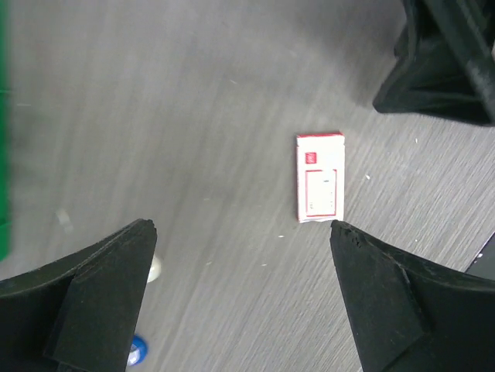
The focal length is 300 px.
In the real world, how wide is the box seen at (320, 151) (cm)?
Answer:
Approximately 3.9 cm.
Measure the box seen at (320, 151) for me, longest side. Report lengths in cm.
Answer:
About 7.5 cm.
